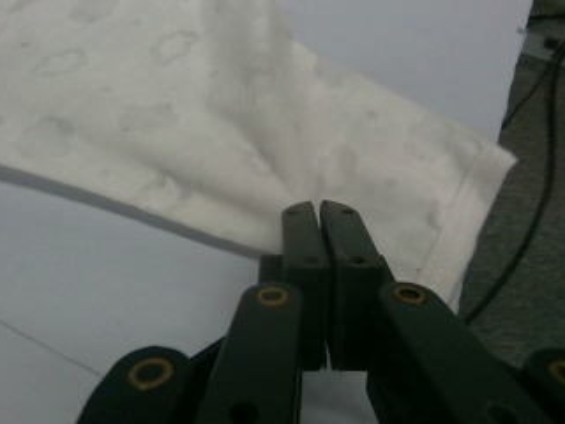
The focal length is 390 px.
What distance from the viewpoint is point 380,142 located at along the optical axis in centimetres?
13.4

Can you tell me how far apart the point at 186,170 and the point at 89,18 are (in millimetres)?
80

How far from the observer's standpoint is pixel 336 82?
0.14m

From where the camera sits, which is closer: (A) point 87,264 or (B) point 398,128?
(A) point 87,264

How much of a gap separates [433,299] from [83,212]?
0.10 m

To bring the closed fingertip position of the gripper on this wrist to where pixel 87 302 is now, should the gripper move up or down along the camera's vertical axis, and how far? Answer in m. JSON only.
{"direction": "down", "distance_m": 0.020}

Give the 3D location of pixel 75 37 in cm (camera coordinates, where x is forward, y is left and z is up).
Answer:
(14.7, 8.0, 6.7)

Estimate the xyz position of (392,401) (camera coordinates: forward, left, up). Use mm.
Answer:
(65, -19, -32)

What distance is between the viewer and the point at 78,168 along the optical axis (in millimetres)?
127

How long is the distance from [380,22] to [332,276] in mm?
124

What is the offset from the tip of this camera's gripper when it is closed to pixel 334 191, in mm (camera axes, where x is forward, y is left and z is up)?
(11, -8, 13)

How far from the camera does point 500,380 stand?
0.169ft

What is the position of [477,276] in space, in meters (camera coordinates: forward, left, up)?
(0.780, -0.398, -0.131)

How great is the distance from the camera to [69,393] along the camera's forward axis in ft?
0.33

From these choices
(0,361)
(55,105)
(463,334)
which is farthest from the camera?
(55,105)

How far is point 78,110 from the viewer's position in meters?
0.14

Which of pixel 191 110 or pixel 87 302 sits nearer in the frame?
pixel 87 302

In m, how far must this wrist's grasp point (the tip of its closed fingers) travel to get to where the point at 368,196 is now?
0.02

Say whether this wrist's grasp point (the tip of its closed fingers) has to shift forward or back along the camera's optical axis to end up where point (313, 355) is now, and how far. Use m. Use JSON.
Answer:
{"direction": "back", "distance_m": 0.036}

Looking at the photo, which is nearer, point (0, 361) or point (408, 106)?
point (0, 361)

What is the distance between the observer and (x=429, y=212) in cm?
12.3

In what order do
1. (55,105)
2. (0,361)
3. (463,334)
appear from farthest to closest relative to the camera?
1. (55,105)
2. (0,361)
3. (463,334)

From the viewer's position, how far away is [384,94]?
0.14 meters

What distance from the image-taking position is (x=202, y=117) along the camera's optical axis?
136mm

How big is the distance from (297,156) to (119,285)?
6.9cm

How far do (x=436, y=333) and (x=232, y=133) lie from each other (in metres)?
0.10

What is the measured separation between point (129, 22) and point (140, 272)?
10.4cm
